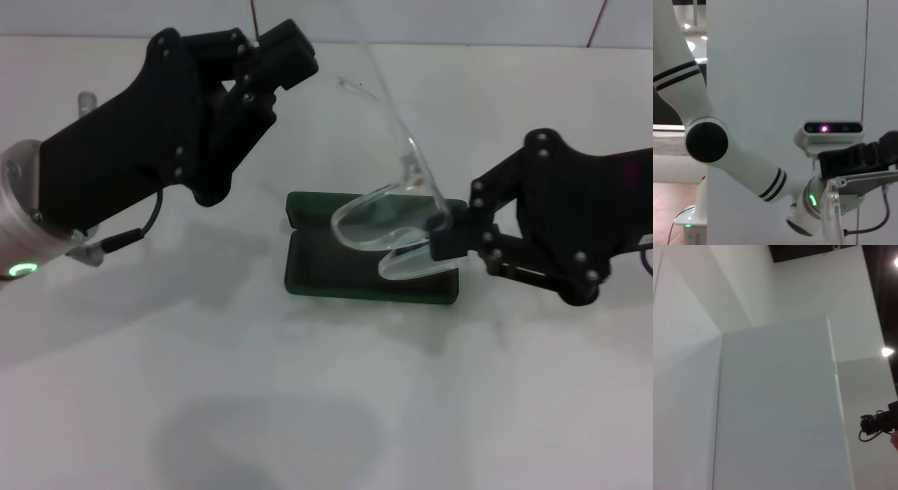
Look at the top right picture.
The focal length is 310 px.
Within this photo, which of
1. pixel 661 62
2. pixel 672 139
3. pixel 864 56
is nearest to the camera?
pixel 661 62

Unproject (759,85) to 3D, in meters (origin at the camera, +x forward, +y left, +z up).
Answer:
(0.743, 0.039, 0.090)

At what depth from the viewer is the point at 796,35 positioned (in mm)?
728

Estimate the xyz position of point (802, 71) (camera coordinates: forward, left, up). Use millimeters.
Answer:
(731, -64, 121)

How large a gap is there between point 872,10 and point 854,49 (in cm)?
9.2

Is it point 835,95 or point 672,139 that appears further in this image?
point 672,139

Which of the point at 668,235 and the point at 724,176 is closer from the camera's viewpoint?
the point at 724,176

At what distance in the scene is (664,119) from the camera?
405.0 centimetres

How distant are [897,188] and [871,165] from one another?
0.432 meters

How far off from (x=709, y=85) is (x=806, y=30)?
0.869ft

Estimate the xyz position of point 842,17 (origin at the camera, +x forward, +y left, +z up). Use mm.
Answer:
(715, -154, 239)

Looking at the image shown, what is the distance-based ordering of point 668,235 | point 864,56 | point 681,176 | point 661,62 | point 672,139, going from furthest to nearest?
point 672,139 > point 681,176 > point 668,235 > point 864,56 > point 661,62

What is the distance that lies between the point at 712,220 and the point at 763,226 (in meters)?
0.129

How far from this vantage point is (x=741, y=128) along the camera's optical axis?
2.473ft

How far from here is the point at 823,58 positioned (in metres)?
0.724

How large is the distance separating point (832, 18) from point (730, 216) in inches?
20.93

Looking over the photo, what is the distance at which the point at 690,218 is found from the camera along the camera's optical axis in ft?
6.265

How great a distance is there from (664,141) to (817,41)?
12.004ft

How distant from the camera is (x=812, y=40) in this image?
2.380 feet

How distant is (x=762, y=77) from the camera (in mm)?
741

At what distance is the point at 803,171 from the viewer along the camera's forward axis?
0.744 meters

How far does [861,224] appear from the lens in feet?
2.428

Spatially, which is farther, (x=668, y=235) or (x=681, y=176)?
(x=681, y=176)
